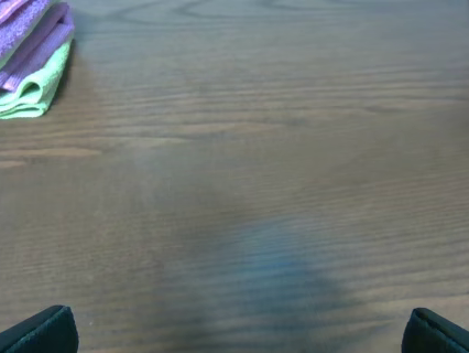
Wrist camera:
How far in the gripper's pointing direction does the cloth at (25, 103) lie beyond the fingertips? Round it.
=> Only counting the approach direction, the cloth at (25, 103) is forward of the fingertip plane by 25cm.
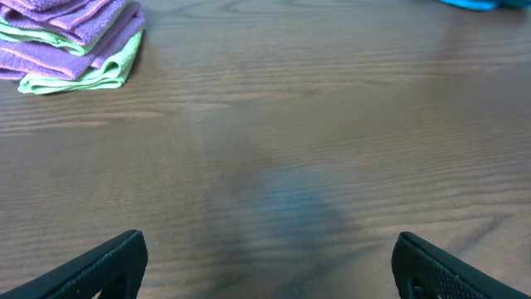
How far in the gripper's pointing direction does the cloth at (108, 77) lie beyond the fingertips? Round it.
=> Only counting the approach direction, the cloth at (108, 77) is forward of the fingertip plane by 25cm.
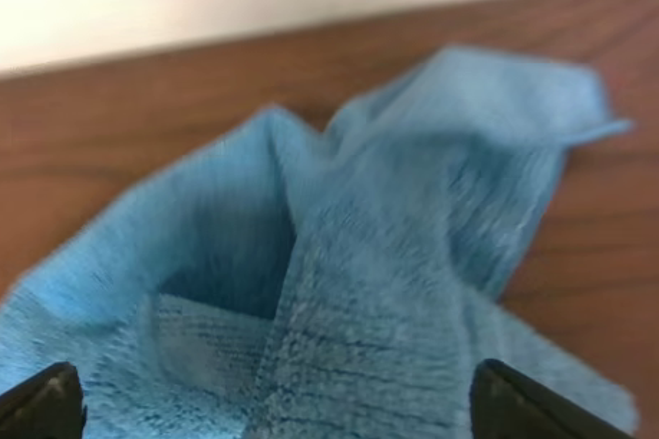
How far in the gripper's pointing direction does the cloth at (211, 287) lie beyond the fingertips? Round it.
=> Only counting the approach direction, the cloth at (211, 287) is forward of the fingertip plane by 7cm.
